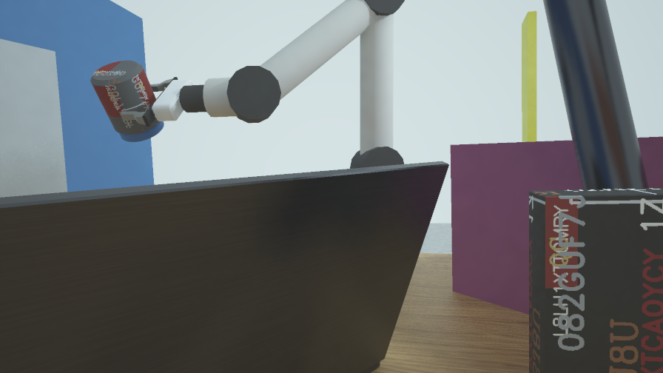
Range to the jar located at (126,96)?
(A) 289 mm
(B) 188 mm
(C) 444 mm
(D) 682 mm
(D) 682 mm
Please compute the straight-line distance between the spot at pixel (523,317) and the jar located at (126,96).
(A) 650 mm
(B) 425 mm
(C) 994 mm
(A) 650 mm
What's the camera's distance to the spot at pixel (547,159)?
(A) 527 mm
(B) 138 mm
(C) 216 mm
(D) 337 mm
(A) 527 mm
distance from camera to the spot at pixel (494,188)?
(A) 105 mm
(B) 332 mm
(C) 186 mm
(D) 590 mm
(D) 590 mm
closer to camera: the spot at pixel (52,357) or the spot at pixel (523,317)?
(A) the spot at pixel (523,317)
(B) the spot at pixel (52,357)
(B) the spot at pixel (52,357)
